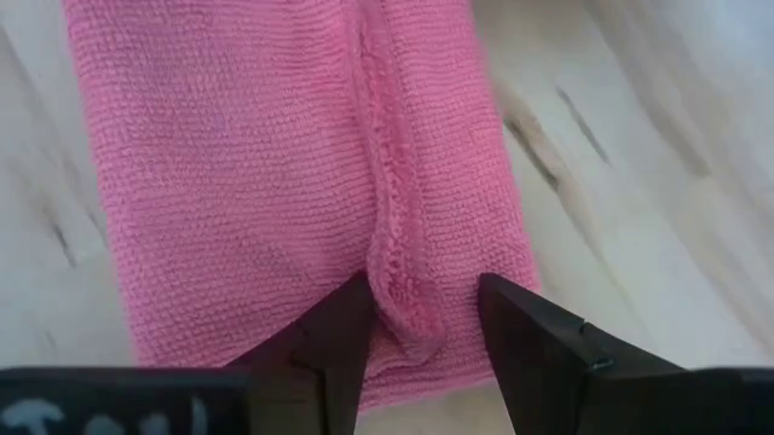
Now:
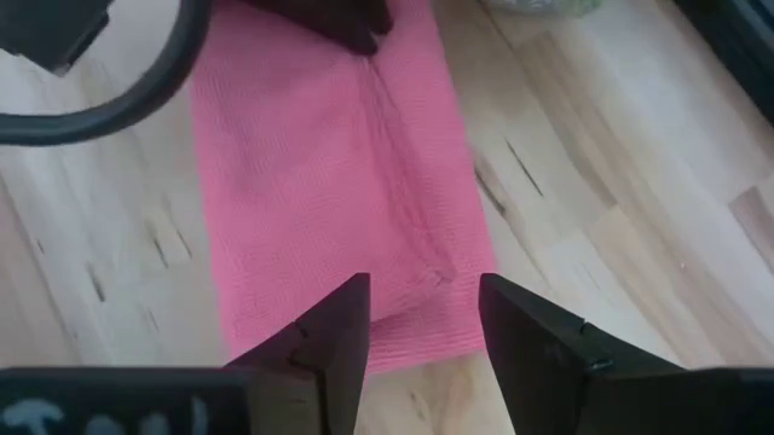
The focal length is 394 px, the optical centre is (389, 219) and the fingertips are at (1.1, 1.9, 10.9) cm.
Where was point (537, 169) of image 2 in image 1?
[601, 127]
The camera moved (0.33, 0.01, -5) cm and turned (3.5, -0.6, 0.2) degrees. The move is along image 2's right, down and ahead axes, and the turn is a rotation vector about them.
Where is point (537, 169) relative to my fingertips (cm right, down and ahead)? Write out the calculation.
In image 1: (601, 127)
Lens distortion: small
Corrected for the turn = (601, 127) rotated by (-3.5, 0.6, -0.2) degrees = (603, 151)
Shift in x = 603 - 537 = 66 px
Pixels from centre = 603 - 389 = 214 px
Depth = (focal length × move right - pixels from centre × move ahead) / shift = (394 × 0.33 - 214 × (-5)) / 66 = (130.02 - (-1070)) / 66 = 1200.02 / 66 = 18.2 cm
Right of the camera = (x - centre x) × depth / focal length = (537 - 389) × 18.2 / 394 = 6.8 cm
Down from the camera = (y - centre y) × depth / focal length = (169 - 219) × 18.2 / 394 = -2.3 cm
From the fingertips = (right, down, depth) - fingertips = (6.8, -2.3, 18.2) - (1.1, 1.9, 10.9) = (5.7, -4.2, 7.3) cm
Would the fingertips close on that exact spot? no
